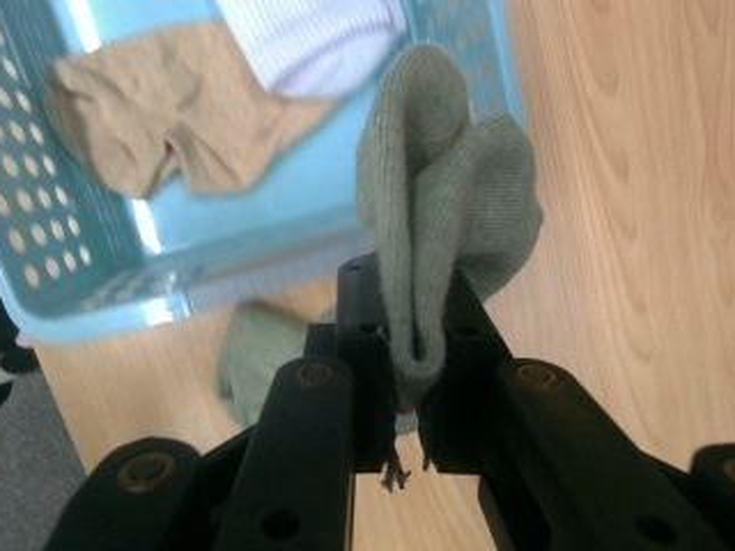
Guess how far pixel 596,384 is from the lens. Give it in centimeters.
I'd say 32.5 cm.

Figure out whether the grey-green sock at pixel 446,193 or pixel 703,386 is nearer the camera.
The grey-green sock at pixel 446,193 is nearer.

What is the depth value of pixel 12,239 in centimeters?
It's 18.8 cm away.

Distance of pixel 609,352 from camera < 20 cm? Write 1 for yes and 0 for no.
0

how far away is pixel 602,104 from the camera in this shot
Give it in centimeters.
About 28.6 cm.

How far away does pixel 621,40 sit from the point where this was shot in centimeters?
About 27.9 cm.

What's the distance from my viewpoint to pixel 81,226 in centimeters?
24.3 cm.

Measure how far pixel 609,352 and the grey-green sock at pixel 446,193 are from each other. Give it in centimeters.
~27.7 cm

